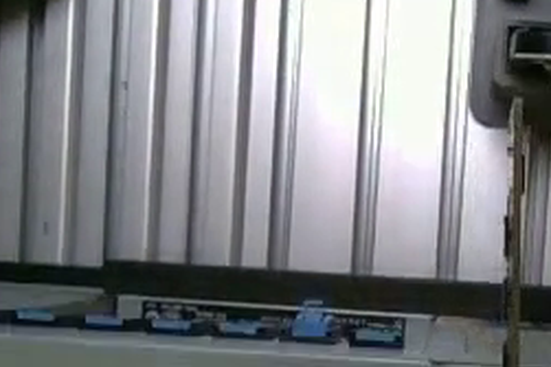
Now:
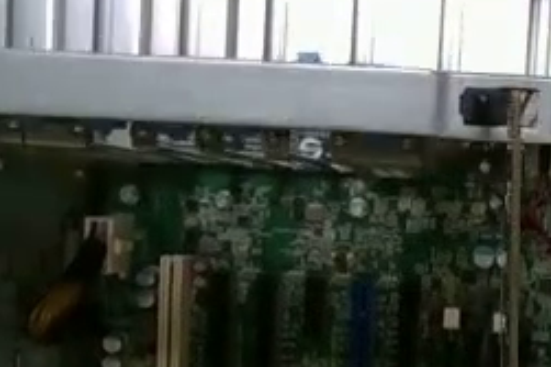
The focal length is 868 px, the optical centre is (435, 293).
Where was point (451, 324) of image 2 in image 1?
out of view
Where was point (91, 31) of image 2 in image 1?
[102, 213]
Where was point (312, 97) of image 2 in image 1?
out of view
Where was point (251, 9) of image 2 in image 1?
[257, 194]
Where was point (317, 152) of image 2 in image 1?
out of view
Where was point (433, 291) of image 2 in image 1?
out of view
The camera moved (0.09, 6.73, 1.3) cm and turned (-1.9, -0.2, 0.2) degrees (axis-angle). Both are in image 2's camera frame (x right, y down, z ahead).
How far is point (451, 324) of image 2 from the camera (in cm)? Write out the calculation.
In image 1: out of view, so can't triangulate
Estimated depth ≈ 35.9 cm
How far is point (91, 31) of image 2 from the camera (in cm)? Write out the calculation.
In image 1: (102, 213)
Lens distortion: small
Without the rotation = (102, 213) rotated by (1.9, 0.2, -0.2) degrees = (104, 185)
Disparity in y = 185 - 31 = 154 px
Pixels from centre = 185 - 293 = -108 px
Depth = (focal length × move down - pixels from centre × move ahead) / disparity = (868 × 6.73 - (-108) × 1.3) / 154 = (5841.64 - (-140.4)) / 154 = 5982.04 / 154 = 38.8 cm
